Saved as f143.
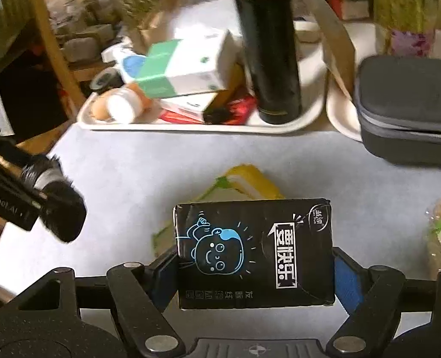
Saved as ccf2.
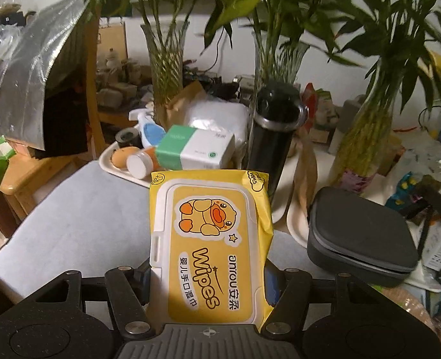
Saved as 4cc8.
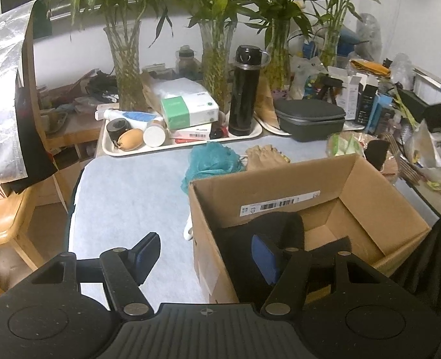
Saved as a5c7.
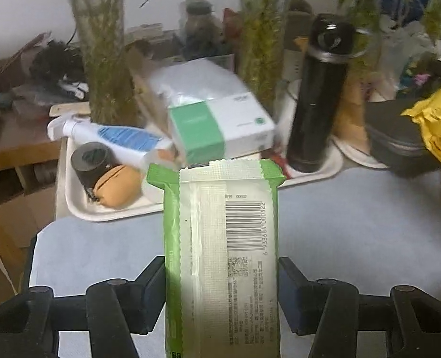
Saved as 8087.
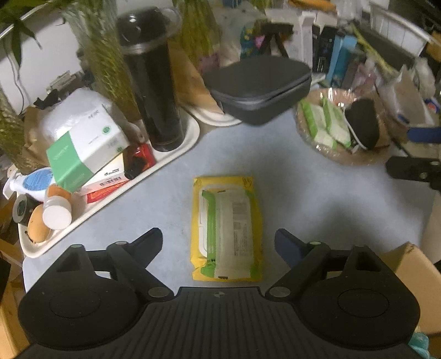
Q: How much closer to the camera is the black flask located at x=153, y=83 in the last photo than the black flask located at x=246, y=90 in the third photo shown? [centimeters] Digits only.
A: 31.4
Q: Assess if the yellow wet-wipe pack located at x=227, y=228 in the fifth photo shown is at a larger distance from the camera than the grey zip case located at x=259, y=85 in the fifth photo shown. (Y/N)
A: N
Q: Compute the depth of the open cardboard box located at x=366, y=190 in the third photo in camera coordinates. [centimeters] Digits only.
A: 30.4
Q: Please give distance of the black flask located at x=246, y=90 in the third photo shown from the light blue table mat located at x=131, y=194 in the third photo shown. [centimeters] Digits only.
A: 35.9
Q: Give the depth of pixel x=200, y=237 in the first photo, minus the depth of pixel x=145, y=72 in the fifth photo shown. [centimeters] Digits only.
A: -9.3
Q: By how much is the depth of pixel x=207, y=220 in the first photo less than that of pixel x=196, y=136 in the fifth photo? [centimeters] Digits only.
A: 21.8
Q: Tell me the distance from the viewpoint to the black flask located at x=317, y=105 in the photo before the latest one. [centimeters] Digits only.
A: 46.8
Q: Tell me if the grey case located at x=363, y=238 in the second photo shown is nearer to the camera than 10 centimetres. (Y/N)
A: N
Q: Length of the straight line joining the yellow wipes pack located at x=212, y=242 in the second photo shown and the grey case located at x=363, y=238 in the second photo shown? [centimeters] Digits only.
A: 31.0
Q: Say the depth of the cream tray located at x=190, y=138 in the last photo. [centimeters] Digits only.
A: 35.0
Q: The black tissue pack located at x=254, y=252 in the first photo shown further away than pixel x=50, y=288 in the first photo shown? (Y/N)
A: Y
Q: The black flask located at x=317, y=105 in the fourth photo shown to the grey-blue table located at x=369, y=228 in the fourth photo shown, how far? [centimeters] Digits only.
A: 18.7
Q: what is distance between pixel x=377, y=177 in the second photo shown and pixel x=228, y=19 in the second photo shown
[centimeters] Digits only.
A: 52.9
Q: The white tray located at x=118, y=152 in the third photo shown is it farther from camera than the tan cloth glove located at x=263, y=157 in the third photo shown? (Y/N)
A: Y
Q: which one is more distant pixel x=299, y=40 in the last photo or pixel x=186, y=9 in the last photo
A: pixel x=299, y=40 in the last photo
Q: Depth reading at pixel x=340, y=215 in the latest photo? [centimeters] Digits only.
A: 27.7
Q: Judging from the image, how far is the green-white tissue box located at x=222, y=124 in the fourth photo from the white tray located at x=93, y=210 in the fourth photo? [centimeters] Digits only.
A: 21.0
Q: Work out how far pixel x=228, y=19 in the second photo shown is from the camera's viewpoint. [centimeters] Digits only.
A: 26.7
